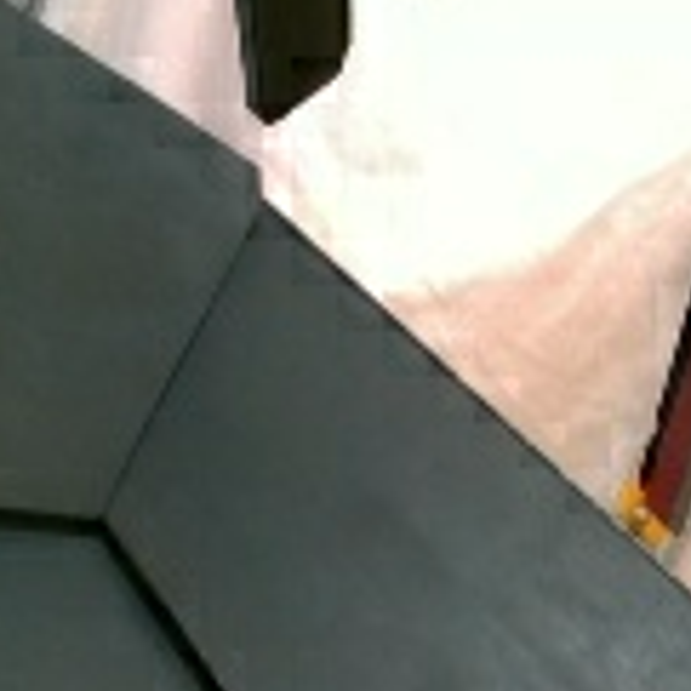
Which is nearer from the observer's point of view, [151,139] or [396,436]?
[396,436]

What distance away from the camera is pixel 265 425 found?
523 millimetres

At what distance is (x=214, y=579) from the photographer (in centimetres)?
46.6

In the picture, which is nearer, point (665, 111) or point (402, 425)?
point (402, 425)

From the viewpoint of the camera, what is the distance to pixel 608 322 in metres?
0.575

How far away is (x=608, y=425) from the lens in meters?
0.570

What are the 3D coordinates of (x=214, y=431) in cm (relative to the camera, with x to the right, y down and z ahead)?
(-7.5, 3.8, 52.4)

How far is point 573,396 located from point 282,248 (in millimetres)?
208

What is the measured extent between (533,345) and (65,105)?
308mm

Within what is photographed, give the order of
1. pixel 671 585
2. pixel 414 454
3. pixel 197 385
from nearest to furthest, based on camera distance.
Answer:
pixel 671 585
pixel 414 454
pixel 197 385

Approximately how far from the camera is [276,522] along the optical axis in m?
0.483

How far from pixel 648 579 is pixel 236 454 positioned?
0.760 ft

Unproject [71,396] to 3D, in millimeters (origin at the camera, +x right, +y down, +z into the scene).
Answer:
(-145, 21, 486)

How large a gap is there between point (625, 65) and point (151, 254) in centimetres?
32.6

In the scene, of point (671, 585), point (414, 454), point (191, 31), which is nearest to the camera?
point (671, 585)

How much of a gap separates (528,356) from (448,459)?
0.121m

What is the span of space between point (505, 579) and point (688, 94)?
0.919 ft

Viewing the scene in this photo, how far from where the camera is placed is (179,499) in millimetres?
498

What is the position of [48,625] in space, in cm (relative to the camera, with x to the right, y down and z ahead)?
(-13.4, 9.5, 40.8)

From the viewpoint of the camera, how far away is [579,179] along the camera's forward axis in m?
0.602

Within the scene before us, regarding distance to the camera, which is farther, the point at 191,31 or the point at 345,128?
the point at 191,31

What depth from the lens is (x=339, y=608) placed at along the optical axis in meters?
0.451

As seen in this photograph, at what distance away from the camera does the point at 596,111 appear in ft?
1.987
